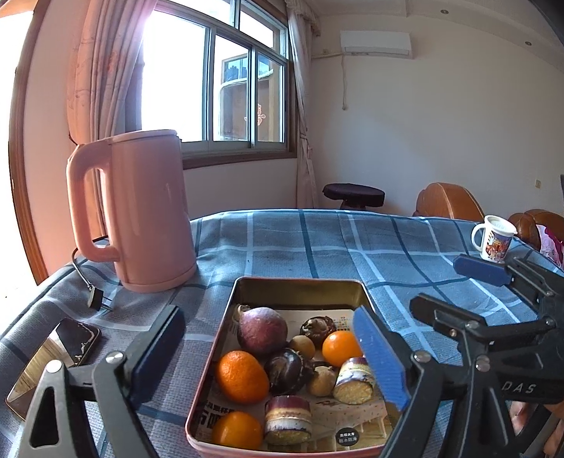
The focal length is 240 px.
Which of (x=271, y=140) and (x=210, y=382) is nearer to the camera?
(x=210, y=382)

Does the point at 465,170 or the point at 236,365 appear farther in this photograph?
the point at 465,170

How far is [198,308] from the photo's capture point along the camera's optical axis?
0.276 meters

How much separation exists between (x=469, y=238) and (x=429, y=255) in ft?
0.604

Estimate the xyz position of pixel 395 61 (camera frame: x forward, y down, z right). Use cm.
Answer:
(189.3, -184.6, 126.0)

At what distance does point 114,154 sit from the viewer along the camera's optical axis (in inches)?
9.31

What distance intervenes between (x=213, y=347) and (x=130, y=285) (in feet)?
0.706

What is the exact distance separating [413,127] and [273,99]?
148.0 centimetres

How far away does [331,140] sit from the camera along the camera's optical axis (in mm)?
2517

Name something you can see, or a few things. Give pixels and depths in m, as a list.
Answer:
- tin tray [302, 285]: 0.271 m

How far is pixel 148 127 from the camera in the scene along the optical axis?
1.011m

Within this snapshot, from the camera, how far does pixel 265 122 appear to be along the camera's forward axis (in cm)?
208.5

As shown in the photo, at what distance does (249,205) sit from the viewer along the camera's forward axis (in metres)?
1.847

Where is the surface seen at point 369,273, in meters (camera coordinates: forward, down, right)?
(0.365, 0.071, 0.143)

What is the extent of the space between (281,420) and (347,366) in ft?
0.247

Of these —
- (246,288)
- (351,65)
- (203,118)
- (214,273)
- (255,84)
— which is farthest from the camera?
(351,65)

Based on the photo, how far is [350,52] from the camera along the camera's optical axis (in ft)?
6.722

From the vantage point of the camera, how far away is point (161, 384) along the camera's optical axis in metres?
0.162
